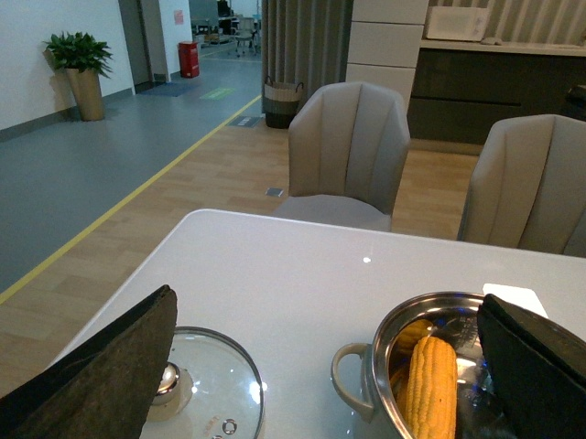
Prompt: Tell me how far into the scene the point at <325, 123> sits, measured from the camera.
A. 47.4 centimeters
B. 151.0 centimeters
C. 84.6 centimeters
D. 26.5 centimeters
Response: B. 151.0 centimeters

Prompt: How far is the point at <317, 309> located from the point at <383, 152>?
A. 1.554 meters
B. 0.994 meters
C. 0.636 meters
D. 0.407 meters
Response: B. 0.994 meters

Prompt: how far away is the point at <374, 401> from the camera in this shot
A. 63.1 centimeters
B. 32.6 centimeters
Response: B. 32.6 centimeters

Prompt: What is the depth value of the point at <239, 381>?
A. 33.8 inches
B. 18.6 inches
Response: B. 18.6 inches

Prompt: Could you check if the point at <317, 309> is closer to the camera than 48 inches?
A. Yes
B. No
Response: A. Yes

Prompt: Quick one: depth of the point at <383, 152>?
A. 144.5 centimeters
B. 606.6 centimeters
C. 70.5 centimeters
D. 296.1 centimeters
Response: A. 144.5 centimeters

